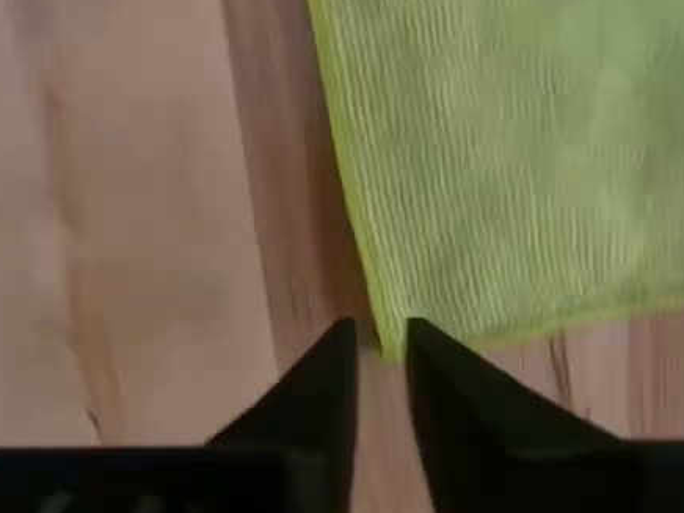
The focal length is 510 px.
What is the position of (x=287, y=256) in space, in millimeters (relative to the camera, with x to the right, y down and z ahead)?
(-14, 0, 135)

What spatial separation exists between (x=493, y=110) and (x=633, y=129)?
1.50 inches

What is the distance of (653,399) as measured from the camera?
0.485 ft

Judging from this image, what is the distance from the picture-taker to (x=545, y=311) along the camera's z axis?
0.142 metres

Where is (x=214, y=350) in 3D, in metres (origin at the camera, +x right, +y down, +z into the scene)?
(-0.035, 0.026, 0.139)

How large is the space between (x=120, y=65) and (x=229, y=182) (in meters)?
0.039

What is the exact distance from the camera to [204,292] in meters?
0.136

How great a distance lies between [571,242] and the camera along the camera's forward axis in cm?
13.9

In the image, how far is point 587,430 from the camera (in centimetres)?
6.2

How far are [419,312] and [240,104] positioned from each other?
7.2 cm

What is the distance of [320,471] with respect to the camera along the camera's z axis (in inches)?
1.86

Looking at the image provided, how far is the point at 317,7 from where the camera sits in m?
0.125

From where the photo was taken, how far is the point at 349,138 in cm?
13.1

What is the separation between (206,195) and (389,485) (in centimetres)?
9.7

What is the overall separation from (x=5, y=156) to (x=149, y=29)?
4.9 centimetres

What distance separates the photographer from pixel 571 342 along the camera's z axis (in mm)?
144

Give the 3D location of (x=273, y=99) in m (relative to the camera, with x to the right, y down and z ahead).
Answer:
(-0.017, -0.040, 0.129)

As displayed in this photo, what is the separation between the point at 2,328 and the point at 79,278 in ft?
0.083
